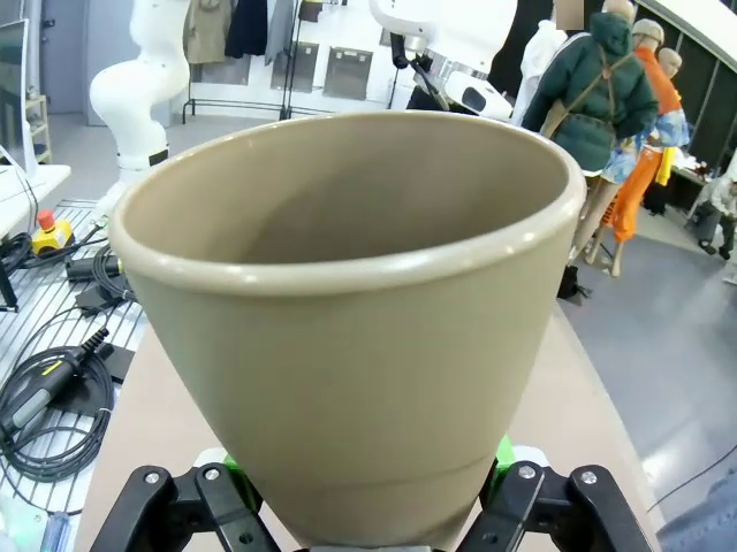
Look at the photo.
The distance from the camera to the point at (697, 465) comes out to 1.42 m.
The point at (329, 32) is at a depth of 3.23 m.
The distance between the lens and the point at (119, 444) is 0.34 m.
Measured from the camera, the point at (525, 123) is 1.89 m away.
